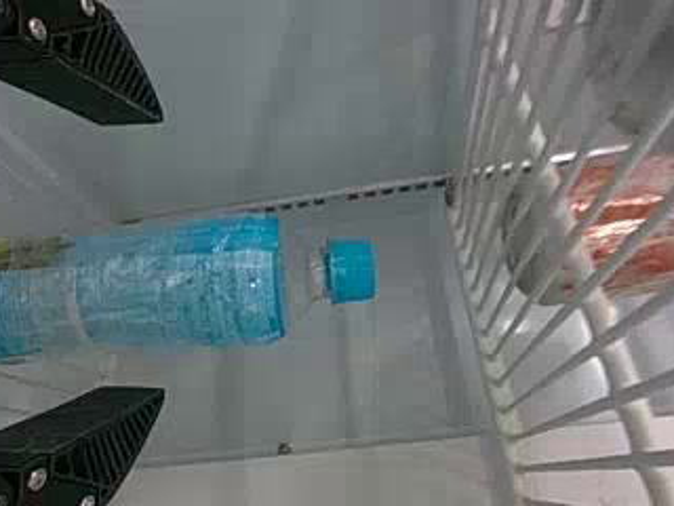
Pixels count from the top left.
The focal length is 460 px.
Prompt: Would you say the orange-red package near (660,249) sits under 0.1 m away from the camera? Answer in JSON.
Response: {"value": false}

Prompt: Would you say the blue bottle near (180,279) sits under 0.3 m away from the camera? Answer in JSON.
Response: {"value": true}

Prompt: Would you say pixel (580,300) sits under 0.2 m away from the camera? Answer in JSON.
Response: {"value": true}

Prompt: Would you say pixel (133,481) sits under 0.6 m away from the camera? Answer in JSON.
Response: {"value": true}

